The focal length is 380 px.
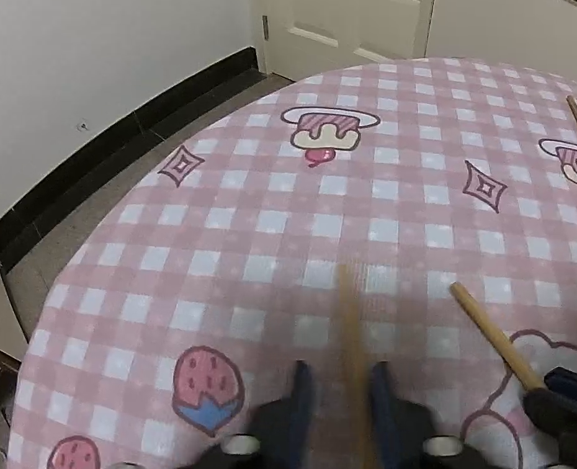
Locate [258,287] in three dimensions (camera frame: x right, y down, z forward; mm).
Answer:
(-12, 20, 147)

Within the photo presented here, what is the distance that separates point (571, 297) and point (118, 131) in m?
1.50

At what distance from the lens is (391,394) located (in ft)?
0.30

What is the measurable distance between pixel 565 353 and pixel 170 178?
0.20m

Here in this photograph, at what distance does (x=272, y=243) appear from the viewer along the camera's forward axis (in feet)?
0.52

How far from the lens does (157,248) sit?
164 millimetres

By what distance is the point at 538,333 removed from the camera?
122 mm

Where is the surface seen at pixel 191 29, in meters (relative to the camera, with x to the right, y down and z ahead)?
(-0.395, -0.794, 1.304)

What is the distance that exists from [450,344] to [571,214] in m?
0.10

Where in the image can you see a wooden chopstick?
[361, 367]

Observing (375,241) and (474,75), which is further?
(474,75)

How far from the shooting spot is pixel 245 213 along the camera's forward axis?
17.1 centimetres

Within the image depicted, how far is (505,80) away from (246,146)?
19.3 cm

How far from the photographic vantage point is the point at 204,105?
1.50 metres

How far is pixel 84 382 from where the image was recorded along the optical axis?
12.9cm

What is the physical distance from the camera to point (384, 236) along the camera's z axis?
0.16 meters

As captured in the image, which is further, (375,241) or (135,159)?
(135,159)

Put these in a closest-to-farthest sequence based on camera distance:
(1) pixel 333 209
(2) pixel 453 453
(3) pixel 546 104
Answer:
(2) pixel 453 453
(1) pixel 333 209
(3) pixel 546 104
